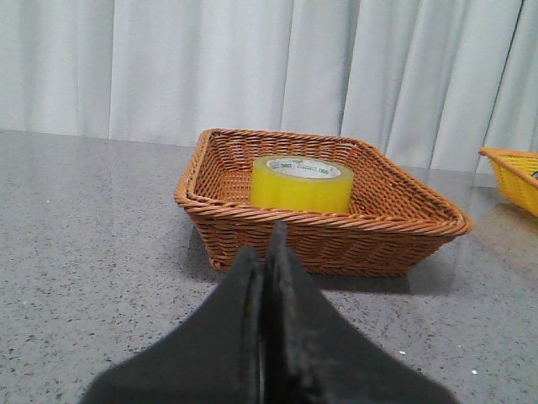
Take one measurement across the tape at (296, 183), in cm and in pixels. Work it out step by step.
True span: about 10.4 cm
Opposite edges: (252, 178), (351, 188)
Apparent span = sqrt((351 - 252)^2 + (188 - 178)^2) = 100 px
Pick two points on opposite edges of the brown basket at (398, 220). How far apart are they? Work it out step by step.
True span: about 24.0 cm
Opposite edges: (175, 197), (459, 209)
Apparent span = sqrt((459 - 175)^2 + (209 - 197)^2) = 284 px
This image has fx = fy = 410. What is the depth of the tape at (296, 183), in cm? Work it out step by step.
Distance from the camera = focal length * true span / apparent span = 410 * 10.4 / 100 = 42.6 cm
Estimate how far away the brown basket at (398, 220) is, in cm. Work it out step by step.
Distance from the camera = focal length * true span / apparent span = 410 * 24.0 / 284 = 34.6 cm
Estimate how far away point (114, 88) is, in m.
0.749
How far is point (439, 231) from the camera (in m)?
0.312
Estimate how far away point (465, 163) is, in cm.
82.4
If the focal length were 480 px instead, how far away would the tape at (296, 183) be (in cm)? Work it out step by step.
Distance from the camera = focal length * true span / apparent span = 480 * 10.4 / 100 = 49.9 cm
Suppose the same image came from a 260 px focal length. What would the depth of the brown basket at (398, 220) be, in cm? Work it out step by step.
Distance from the camera = focal length * true span / apparent span = 260 * 24.0 / 284 = 22.0 cm
